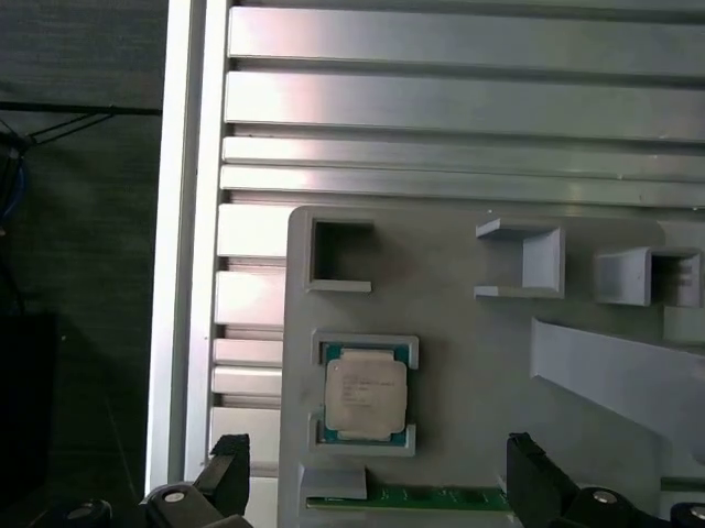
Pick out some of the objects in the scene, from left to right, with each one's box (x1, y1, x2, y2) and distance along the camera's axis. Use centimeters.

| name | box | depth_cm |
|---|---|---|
| gray plastic tray | [279, 207, 666, 528] | 25.0 |
| green RAM module | [306, 483, 511, 513] | 23.1 |

